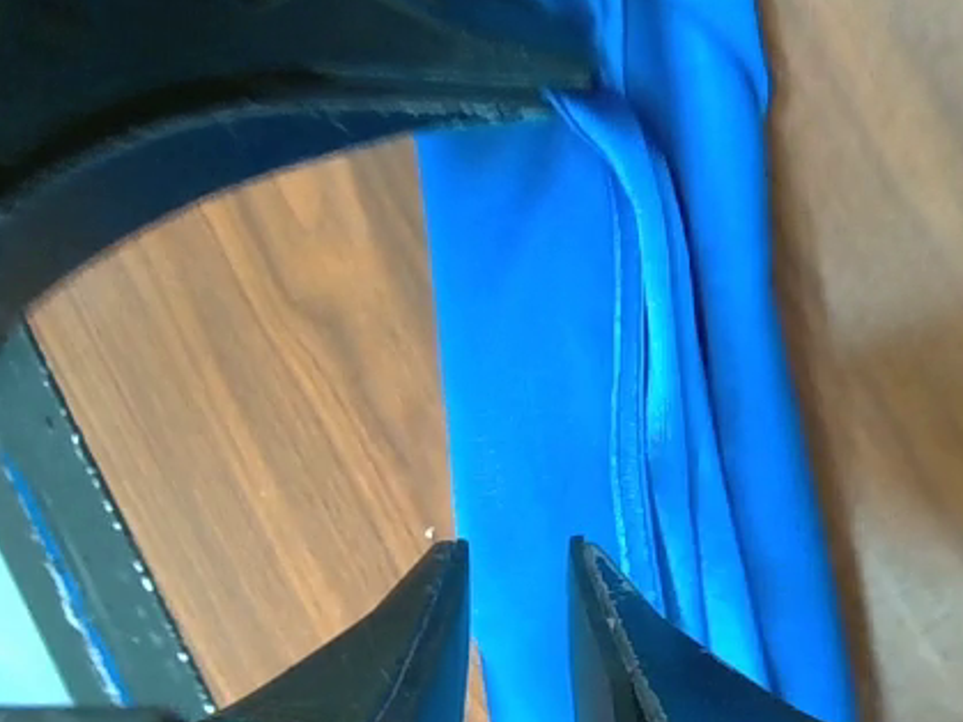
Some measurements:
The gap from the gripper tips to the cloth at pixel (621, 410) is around 4.6 cm.
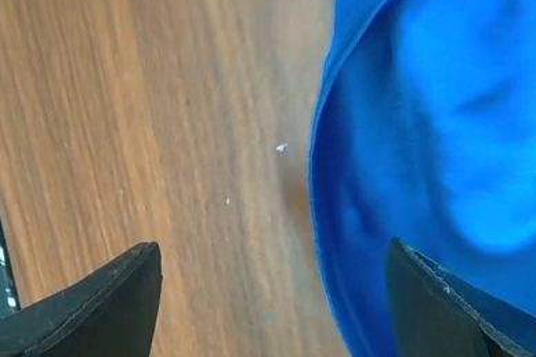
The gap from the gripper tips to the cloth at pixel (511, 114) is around 7.8 cm.
